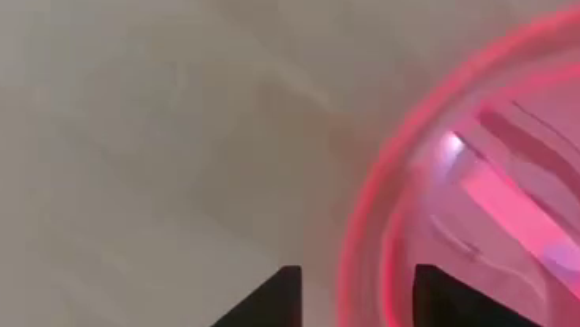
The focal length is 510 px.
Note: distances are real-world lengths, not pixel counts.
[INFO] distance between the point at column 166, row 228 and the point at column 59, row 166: 3 centimetres
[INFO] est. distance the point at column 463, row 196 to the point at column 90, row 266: 10 centimetres
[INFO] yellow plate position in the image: no yellow plate in view
